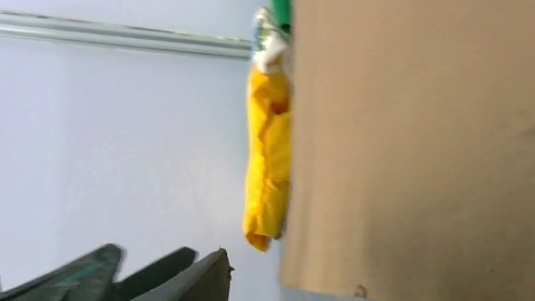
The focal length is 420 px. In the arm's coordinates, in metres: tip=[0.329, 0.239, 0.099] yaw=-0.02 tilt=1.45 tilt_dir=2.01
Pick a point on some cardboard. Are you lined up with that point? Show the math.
Cardboard: at (481, 127)
Where the gripper would land if lowered straight down: (374, 263)
Gap right in the picture ~ 0.052 m
Gap up in the picture ~ 0.032 m
Picture right, in the arm's axes = (cos(yaw), sin(yaw)) = (cos(-0.02), sin(-0.02)) = (1.000, -0.020)
Picture up, in the arm's axes = (-sin(yaw), cos(yaw)) = (0.020, 1.000)
Move = gap right * picture right + gap up * picture up = 0.052 * (1.000, -0.020) + 0.032 * (0.020, 1.000) = (0.053, 0.031) m
Target = tip + move = (0.329, 0.239) + (0.053, 0.031) = (0.382, 0.270) m
Length of the move = sqrt(0.053**2 + 0.031**2) = 0.061 m
Lined up (within 0.02 m)? 0.061 >= 0.02, so no
